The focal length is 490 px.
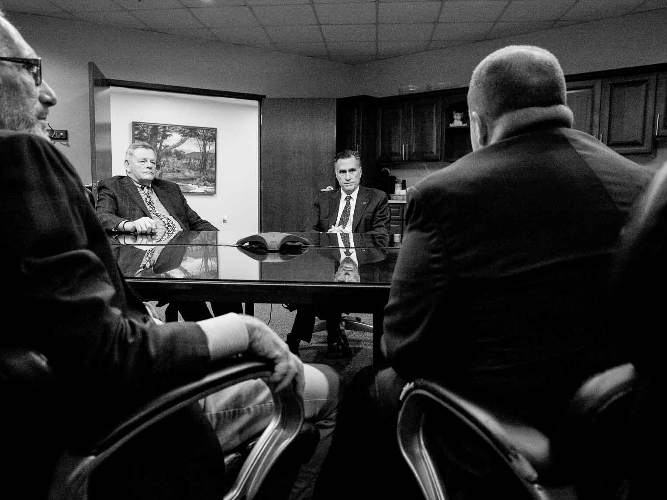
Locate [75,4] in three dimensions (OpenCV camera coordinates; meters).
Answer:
(-2.54, -2.42, 4.72)

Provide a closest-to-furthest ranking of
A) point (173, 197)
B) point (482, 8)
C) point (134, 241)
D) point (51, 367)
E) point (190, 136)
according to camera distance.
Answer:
point (51, 367), point (134, 241), point (173, 197), point (482, 8), point (190, 136)

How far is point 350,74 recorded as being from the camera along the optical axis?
6849mm

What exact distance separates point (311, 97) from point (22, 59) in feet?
19.8

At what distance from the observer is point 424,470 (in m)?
0.87

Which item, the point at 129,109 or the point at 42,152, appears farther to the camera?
the point at 129,109

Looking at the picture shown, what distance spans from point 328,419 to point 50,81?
18.0 feet

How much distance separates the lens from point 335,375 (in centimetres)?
103

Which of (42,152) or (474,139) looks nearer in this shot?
(42,152)

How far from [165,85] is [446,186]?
5.63 meters

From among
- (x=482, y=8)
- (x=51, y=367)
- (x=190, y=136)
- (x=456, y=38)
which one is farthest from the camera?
(x=190, y=136)

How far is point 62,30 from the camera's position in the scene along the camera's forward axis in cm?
513

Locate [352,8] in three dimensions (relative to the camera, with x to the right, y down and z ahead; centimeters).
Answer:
(18, -239, 479)

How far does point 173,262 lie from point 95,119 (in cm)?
380

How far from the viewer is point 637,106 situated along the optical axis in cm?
479

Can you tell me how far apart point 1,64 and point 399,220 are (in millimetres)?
5283

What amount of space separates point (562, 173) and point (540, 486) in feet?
1.64

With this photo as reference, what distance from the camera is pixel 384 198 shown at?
3831mm

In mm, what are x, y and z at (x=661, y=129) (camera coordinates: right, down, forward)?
(3115, -1140, 4684)

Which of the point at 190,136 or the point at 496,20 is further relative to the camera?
the point at 190,136

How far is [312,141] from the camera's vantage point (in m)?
6.15

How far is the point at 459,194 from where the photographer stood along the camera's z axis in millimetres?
849

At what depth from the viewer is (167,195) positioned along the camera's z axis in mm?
3486
